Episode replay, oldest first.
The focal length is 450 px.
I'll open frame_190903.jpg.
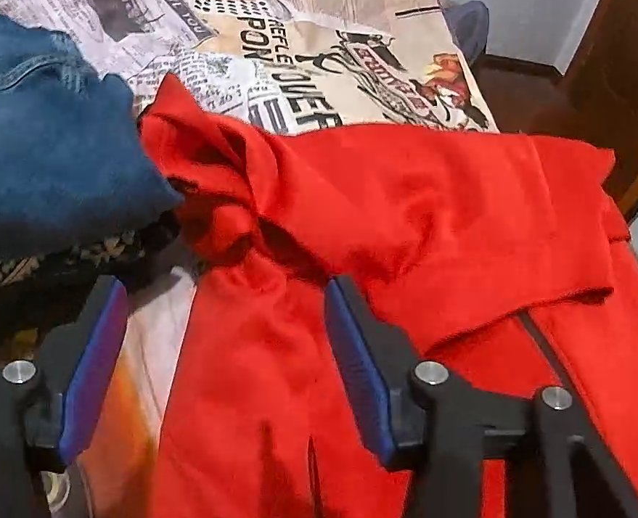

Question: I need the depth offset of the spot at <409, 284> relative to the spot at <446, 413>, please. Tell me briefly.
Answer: by 226 mm

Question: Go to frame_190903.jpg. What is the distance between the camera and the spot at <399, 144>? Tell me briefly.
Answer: Roughly 366 mm from the viewpoint.

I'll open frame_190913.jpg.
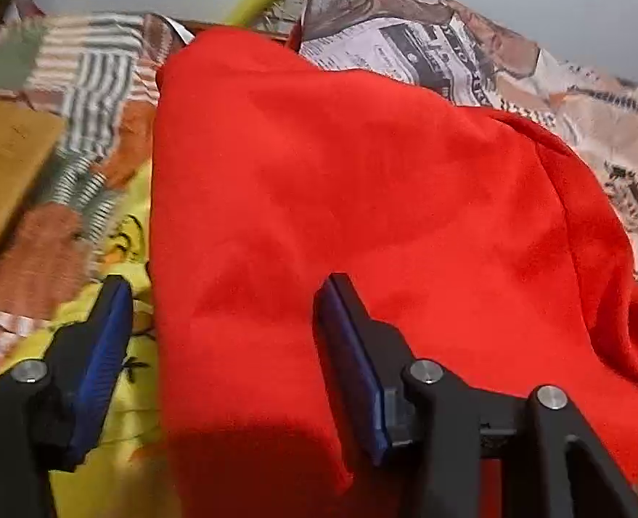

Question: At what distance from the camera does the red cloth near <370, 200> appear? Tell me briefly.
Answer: Its depth is about 134 mm.

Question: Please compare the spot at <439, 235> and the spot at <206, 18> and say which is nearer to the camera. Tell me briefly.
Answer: The closer one is the spot at <439, 235>.

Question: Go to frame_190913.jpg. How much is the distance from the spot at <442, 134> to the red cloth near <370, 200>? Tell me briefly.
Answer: It's about 47 mm.

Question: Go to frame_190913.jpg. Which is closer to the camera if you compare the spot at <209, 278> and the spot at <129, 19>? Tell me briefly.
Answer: Closer: the spot at <209, 278>

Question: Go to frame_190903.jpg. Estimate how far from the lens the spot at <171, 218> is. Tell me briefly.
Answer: I'd estimate 280 mm.

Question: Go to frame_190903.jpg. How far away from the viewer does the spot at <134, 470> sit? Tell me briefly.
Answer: Depth: 247 mm.

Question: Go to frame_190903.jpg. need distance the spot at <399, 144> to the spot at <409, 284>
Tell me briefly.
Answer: They're about 130 mm apart.

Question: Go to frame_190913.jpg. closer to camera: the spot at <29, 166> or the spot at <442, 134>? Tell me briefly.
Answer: Closer: the spot at <442, 134>

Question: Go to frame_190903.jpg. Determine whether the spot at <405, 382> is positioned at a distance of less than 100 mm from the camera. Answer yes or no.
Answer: yes

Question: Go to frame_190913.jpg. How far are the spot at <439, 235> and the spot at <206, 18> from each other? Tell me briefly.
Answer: Looks like 1304 mm.

